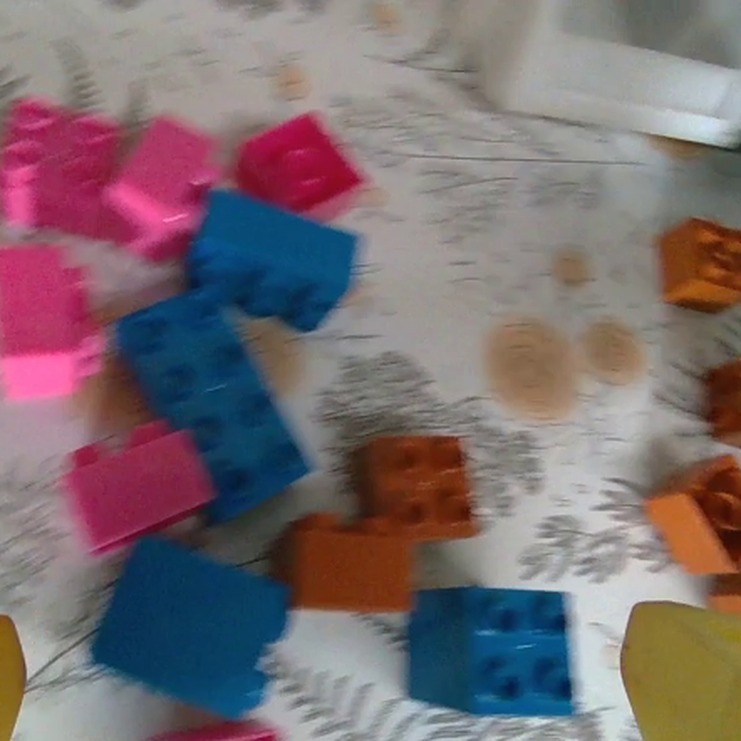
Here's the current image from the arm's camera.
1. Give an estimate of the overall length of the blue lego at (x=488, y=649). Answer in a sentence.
I'd put the blue lego at (x=488, y=649) at 4.4 cm.
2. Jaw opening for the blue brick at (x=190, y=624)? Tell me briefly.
Roughly 3.8 cm.
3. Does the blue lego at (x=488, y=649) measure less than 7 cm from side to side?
Yes
